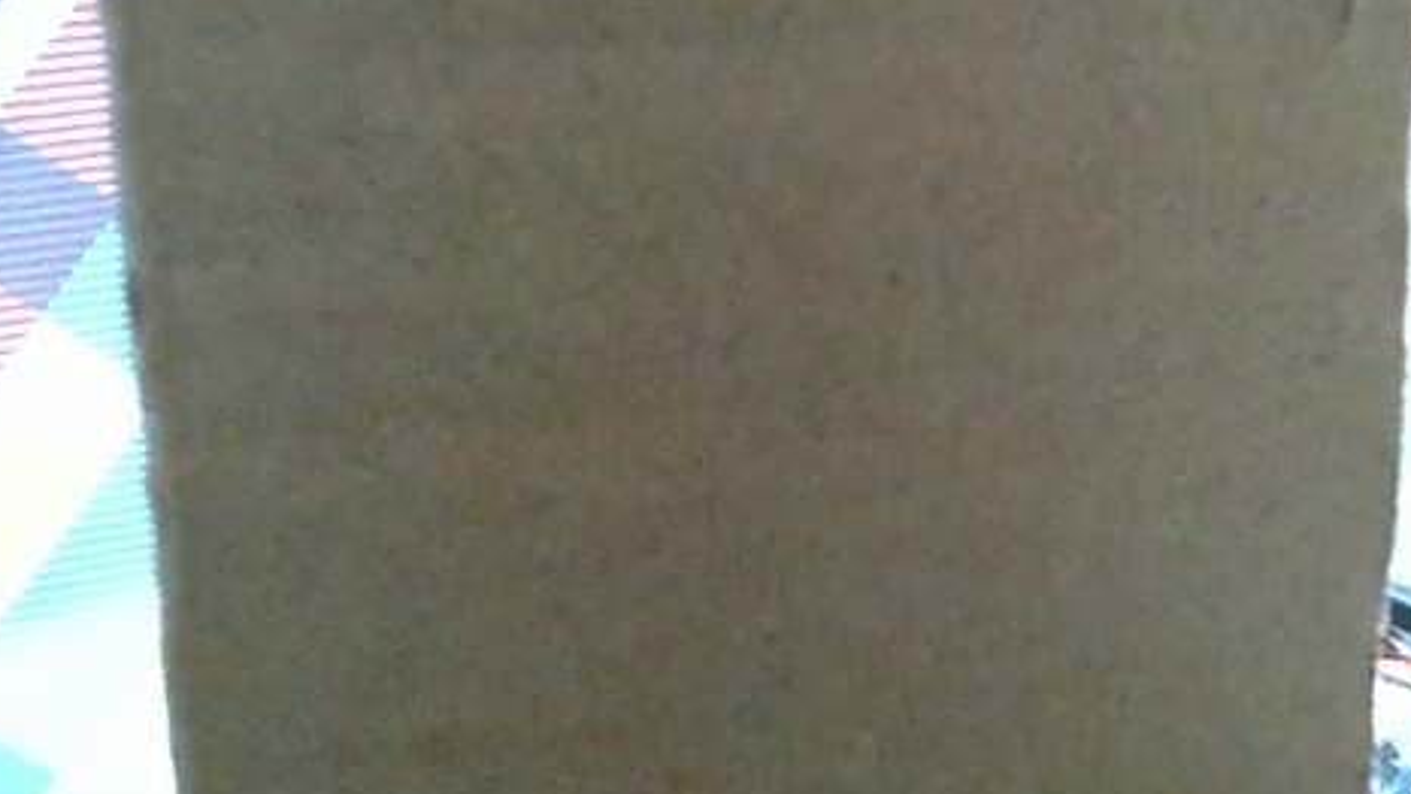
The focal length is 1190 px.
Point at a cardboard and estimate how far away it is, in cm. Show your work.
Pixel: (767, 186)
Endpoints: (155, 427), (1394, 427)
Size in pixels = 1394 − 155 = 1239 px
Real size ≈ 5.7 cm
Depth = focal length × real size / size in pixels = 1190 × 5.7 / 1239 = 5.5 cm
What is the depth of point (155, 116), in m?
0.05
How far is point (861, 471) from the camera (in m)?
0.05
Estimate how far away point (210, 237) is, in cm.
5.2
